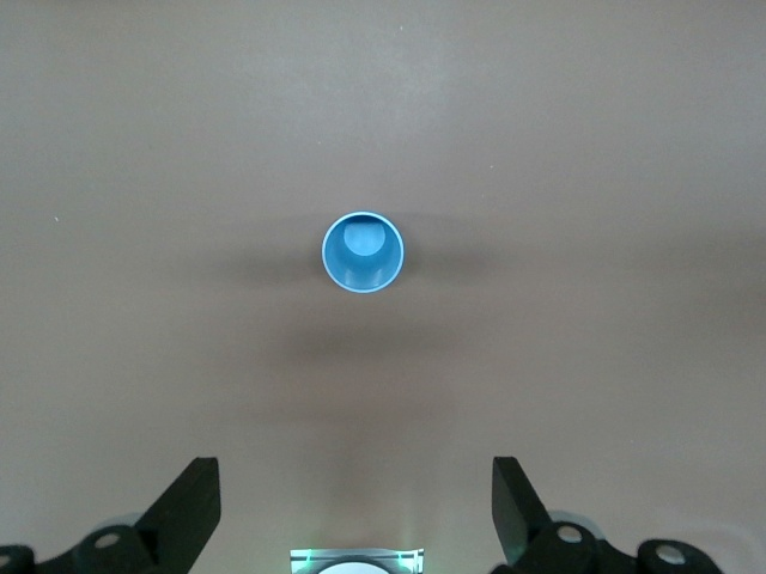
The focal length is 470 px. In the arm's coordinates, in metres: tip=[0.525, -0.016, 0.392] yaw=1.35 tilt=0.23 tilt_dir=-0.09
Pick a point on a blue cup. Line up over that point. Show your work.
Blue cup: pixel (363, 245)
Going straight down, the gripper lands at: (366, 240)
Error right in the image ≈ -0.005 m
Error up in the image ≈ -0.006 m
Image right, in the arm's axes = (cos(yaw), sin(yaw)) = (cos(1.35), sin(1.35)) = (0.219, 0.976)
Image up, in the arm's axes = (-sin(yaw), cos(yaw)) = (-0.976, 0.219)
Move = error right * image right + error up * image up = -0.005 * (0.219, 0.976) + (-0.006) * (-0.976, 0.219) = (0.005, -0.006) m
Target = tip + move = (0.525, -0.016) + (0.005, -0.006) = (0.530, -0.022) m
Distance to move = sqrt(0.005^2 + (-0.006)^2) = 0.008 m
Lined up before moving (within 0.02 m)? 0.008 < 0.02, so yes
